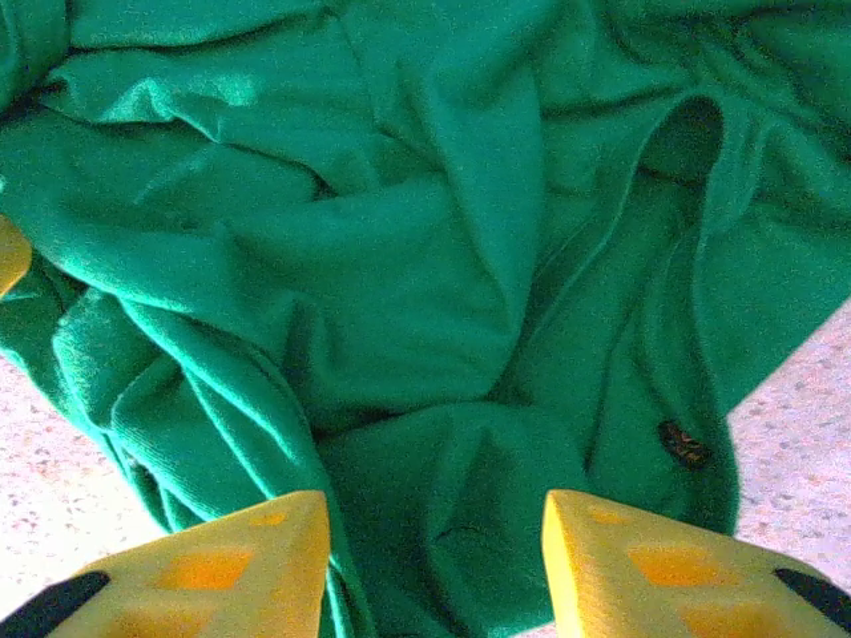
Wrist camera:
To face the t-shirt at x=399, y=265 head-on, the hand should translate 1.1 centimetres left and 1.6 centimetres up.
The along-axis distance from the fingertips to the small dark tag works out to 6.9 centimetres.
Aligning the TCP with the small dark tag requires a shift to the right.
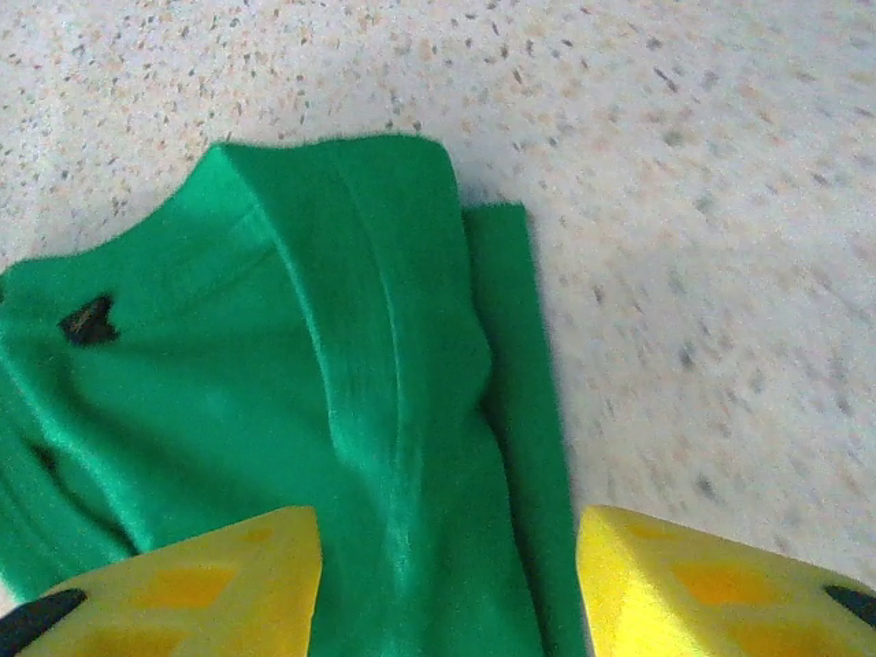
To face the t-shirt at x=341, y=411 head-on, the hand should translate 2.3 centimetres left and 0.6 centimetres up.
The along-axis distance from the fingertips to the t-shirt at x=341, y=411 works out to 2.8 centimetres.
